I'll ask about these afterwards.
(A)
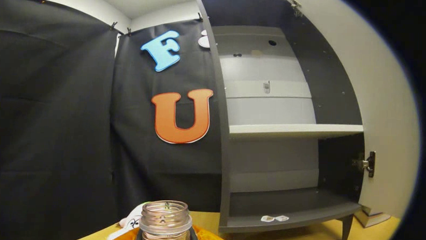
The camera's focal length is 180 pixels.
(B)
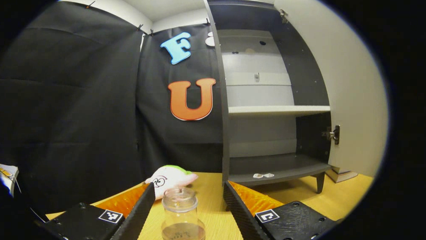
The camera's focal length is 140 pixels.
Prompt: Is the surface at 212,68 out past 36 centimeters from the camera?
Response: Yes.

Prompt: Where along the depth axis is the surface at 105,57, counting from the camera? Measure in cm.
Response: 54.9

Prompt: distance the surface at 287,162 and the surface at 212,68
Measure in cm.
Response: 68.9

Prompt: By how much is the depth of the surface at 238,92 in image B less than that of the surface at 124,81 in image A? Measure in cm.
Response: 22.9

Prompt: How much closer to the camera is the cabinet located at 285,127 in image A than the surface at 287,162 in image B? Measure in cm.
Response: 10.8

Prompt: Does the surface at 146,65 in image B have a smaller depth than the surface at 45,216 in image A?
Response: No.

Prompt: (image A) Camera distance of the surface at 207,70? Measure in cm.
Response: 80.4

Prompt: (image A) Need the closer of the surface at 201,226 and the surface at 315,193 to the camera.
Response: surface at 315,193

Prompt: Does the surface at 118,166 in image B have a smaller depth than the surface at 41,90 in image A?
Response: No.

